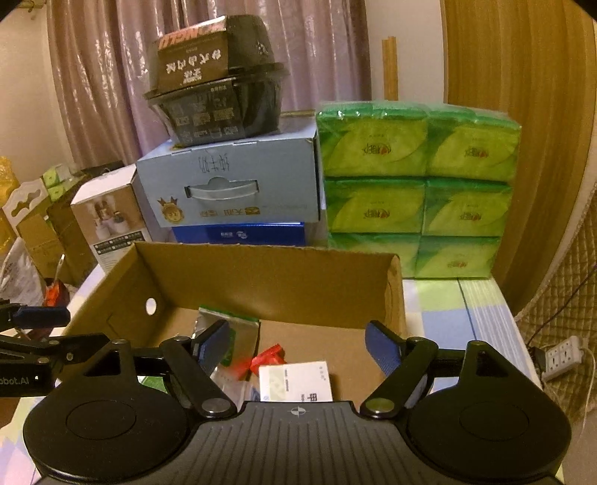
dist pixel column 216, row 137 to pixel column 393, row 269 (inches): 10.9
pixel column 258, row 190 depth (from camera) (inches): 14.5
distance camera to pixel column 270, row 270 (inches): 12.1
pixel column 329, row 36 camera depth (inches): 36.6
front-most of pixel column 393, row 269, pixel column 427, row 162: pixel column 393, row 269
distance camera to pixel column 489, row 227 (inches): 12.6
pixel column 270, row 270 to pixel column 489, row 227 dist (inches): 11.9
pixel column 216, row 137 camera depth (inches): 13.3
